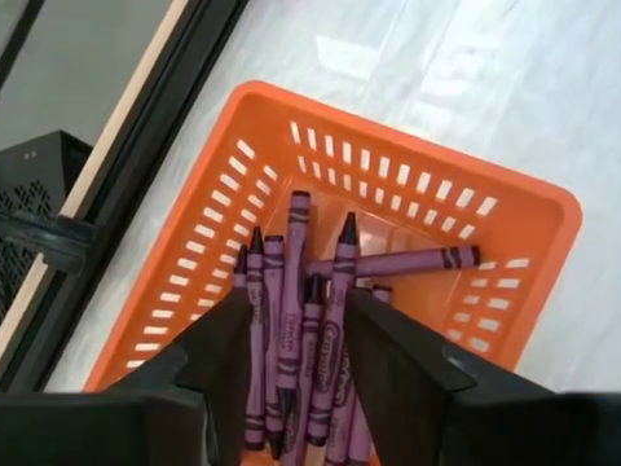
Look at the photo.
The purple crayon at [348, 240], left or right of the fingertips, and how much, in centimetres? That's 2.6 centimetres to the right.
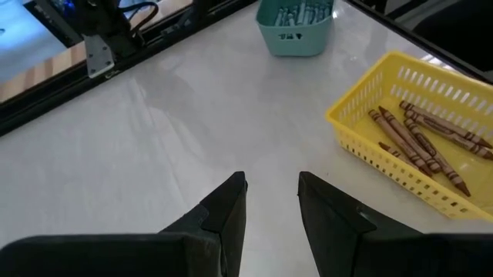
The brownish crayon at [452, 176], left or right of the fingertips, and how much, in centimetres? That's 17.7 centimetres to the right.
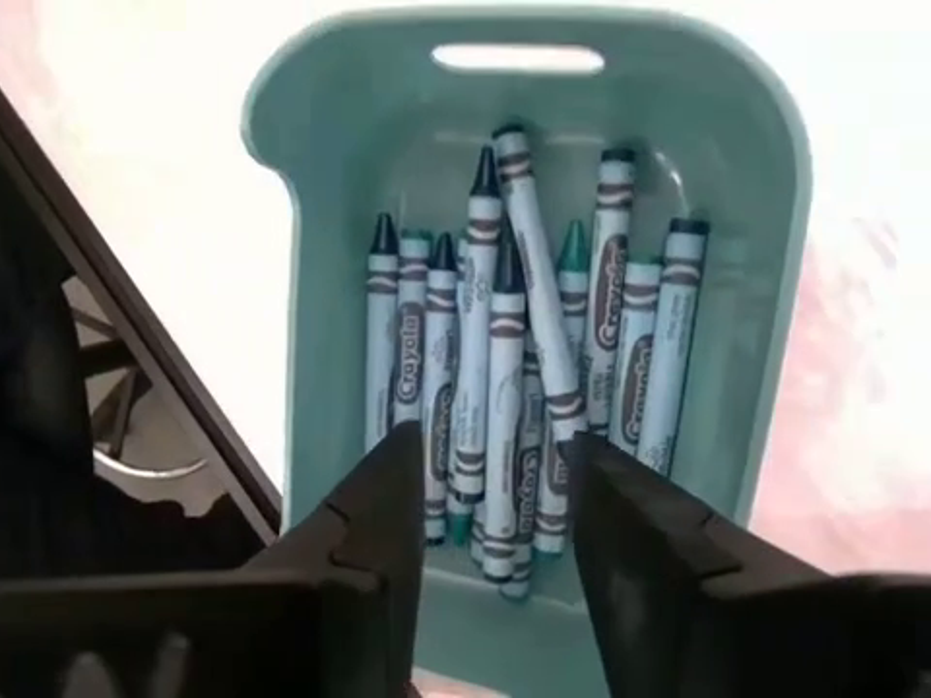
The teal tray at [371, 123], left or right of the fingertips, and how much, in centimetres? That's 2.8 centimetres to the left.
